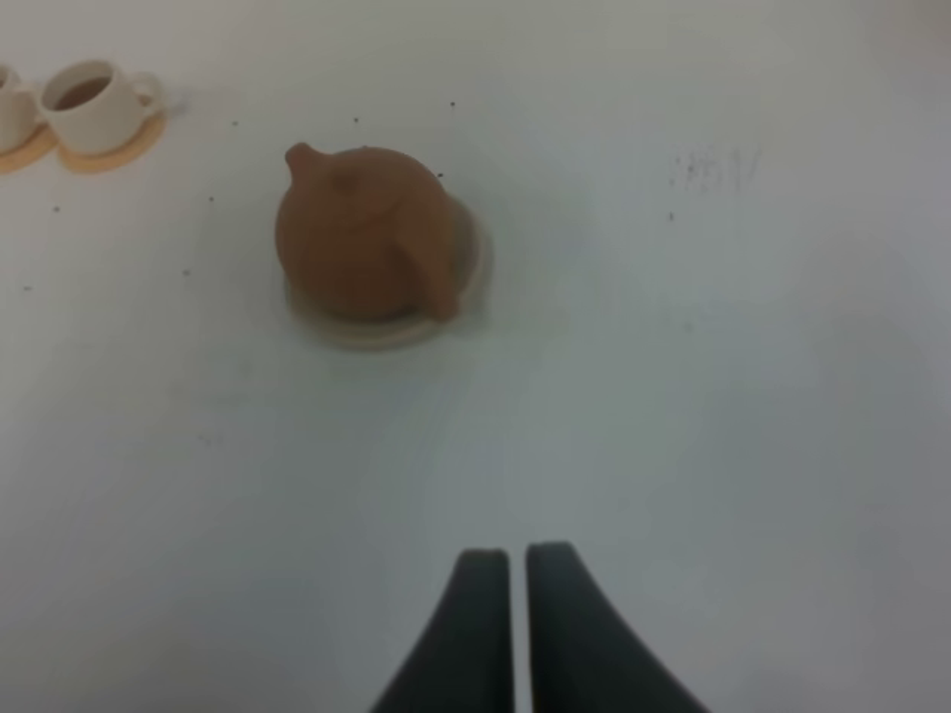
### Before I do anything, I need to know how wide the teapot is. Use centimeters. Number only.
8.9

